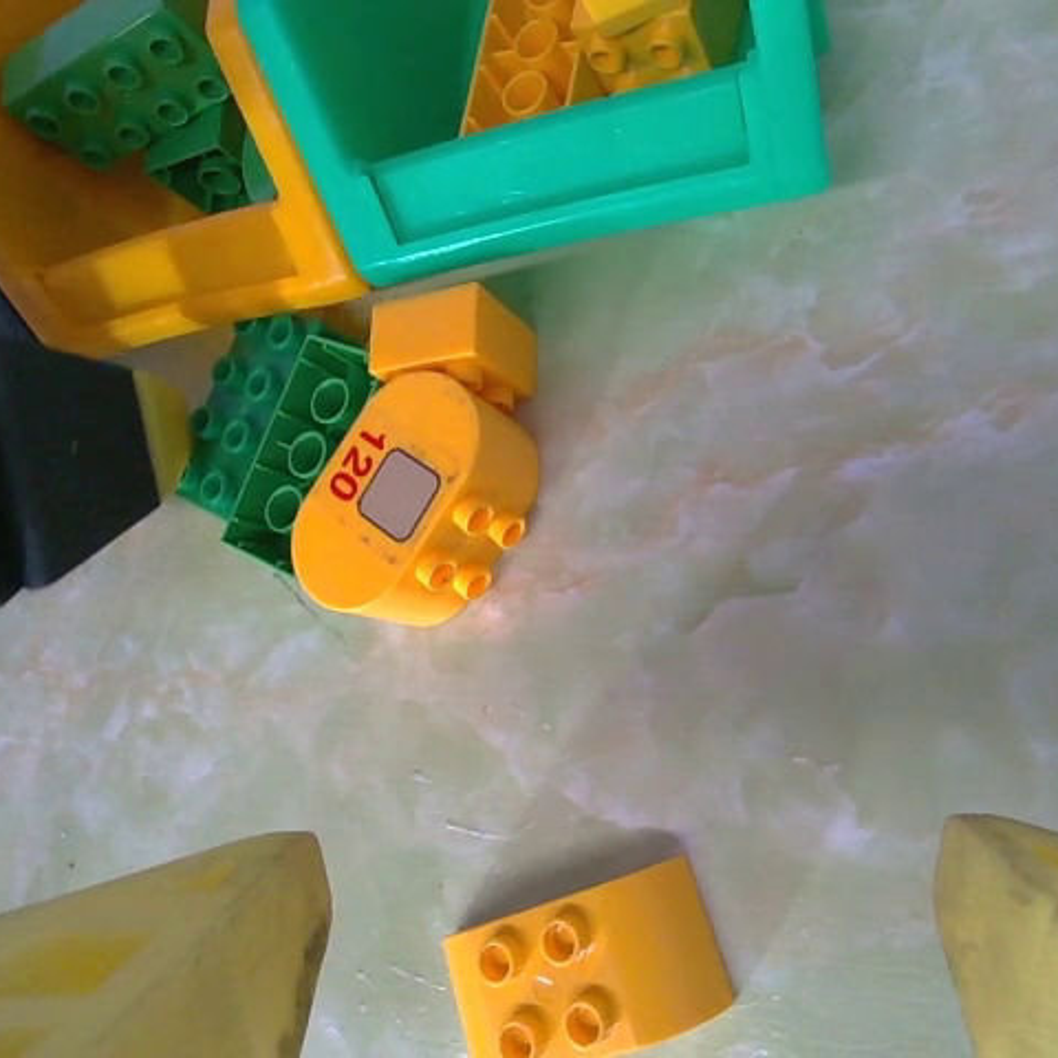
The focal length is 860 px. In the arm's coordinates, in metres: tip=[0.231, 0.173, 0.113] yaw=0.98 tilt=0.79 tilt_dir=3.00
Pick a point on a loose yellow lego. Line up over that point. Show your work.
Loose yellow lego: pixel (591, 962)
Spot straight below the gripper: (825, 811)
Error right in the picture ≈ -0.046 m
Error up in the picture ≈ -0.028 m
Picture right, in the arm's axes = (cos(yaw), sin(yaw)) = (cos(0.98), sin(0.98)) = (0.557, 0.830)
Picture up, in the arm's axes = (-sin(yaw), cos(yaw)) = (-0.830, 0.557)
Move = error right × picture right + error up × picture up = -0.046 × (0.557, 0.830) + (-0.028) × (-0.830, 0.557) = (-0.002, -0.054) m
Goal = tip + move = (0.231, 0.173) + (-0.002, -0.054) = (0.229, 0.119) m
Length of the move = √((-0.002)² + (-0.054)²) = 0.054 m
Already lined up (within 0.02 m)? 0.054 ≥ 0.02, so no
